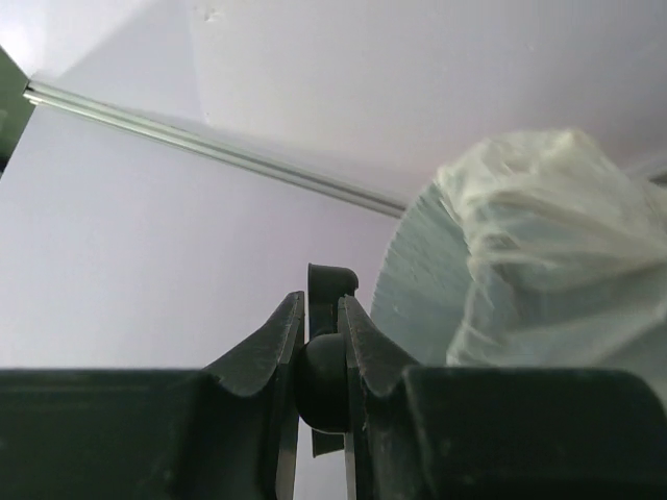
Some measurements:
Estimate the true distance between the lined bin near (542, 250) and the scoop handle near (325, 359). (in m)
around 0.222m

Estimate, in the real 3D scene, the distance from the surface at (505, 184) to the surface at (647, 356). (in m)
around 0.157m

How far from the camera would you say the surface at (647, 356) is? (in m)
around 0.285m

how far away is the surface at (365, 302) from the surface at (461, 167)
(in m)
around 0.520m

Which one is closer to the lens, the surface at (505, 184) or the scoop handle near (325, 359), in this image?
the scoop handle near (325, 359)

